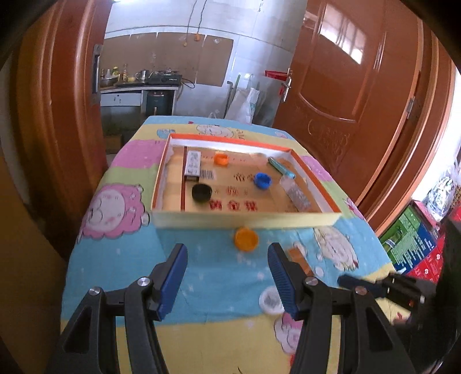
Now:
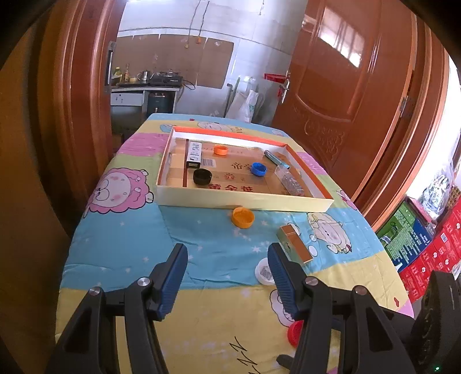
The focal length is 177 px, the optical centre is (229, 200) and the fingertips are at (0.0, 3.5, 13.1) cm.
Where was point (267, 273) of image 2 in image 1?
[272, 302]
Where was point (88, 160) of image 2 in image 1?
[78, 174]
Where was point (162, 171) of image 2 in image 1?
[157, 187]
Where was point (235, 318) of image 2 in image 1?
[239, 349]
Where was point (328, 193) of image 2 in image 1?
[335, 204]
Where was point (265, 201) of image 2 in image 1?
[270, 219]
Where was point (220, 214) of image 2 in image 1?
[222, 236]
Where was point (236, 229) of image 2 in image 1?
[240, 253]
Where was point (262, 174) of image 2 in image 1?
[266, 186]
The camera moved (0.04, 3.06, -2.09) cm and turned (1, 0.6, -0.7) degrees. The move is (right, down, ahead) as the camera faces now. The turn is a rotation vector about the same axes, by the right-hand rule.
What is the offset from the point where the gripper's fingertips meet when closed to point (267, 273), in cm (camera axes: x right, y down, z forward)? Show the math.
In image 1: (272, 302)
Lens distortion: too large to triangulate
Depth: about 18.5 cm
Right of the camera: about 4.4 cm
Down from the camera: about 8.2 cm
Offset = (right, down, depth) - fingertips = (4.4, 8.2, 18.5) - (0.0, 3.5, 13.1) = (4.4, 4.7, 5.4) cm
Is that point where the fingertips would close? no
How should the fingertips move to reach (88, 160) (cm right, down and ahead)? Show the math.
In image 1: (78, 174)
Lens distortion: too large to triangulate
Depth: about 20.9 cm
Right of the camera: about -22.2 cm
Down from the camera: about -6.4 cm
Offset = (right, down, depth) - fingertips = (-22.2, -6.4, 20.9) - (0.0, 3.5, 13.1) = (-22.2, -9.9, 7.8) cm
Is that point where the fingertips would close? no
